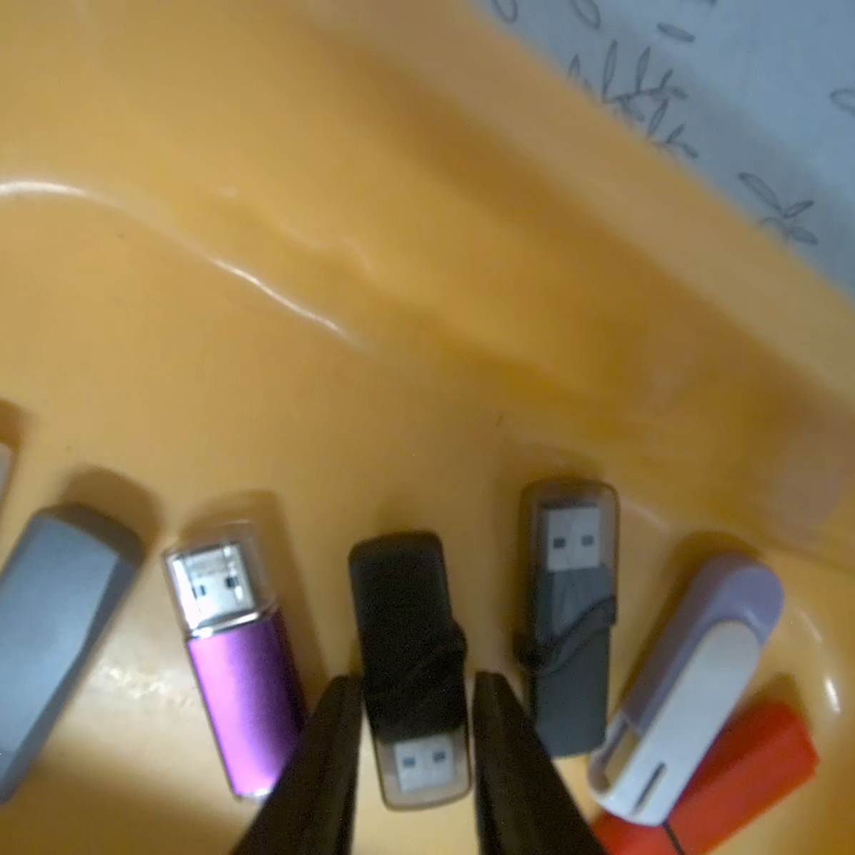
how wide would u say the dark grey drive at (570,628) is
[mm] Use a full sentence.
The estimated width of the dark grey drive at (570,628) is 19 mm.
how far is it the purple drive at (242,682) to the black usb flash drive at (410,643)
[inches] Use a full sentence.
The actual distance between the purple drive at (242,682) and the black usb flash drive at (410,643) is close to 1.3 in.
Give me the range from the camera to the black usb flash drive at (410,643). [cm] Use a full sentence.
Relative to the camera, the black usb flash drive at (410,643) sits at a depth of 9.2 cm.
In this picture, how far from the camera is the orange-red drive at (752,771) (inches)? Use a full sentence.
The orange-red drive at (752,771) lies at roughly 4.3 in from the camera.
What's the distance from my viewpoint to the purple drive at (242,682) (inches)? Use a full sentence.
In camera coordinates, the purple drive at (242,682) has a depth of 3.5 in.
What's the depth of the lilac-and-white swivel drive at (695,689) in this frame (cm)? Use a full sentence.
From the lens, the lilac-and-white swivel drive at (695,689) is about 10.0 cm away.
